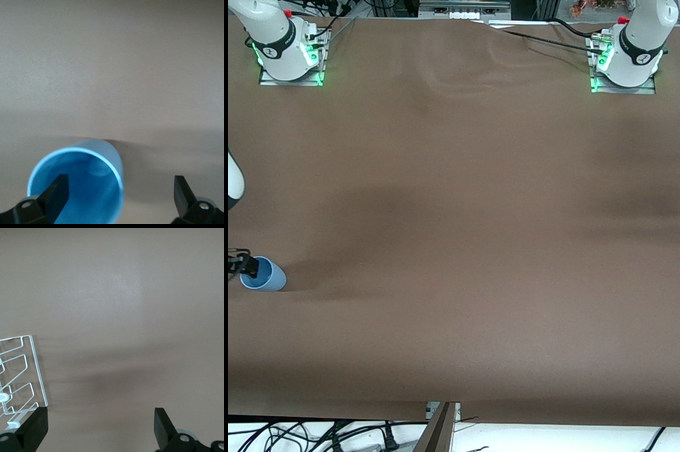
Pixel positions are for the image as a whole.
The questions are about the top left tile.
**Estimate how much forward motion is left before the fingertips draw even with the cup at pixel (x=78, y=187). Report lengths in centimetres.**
~4.9 centimetres

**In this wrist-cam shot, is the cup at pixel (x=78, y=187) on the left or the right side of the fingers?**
left

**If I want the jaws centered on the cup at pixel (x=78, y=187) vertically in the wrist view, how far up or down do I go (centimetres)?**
3.5 centimetres down

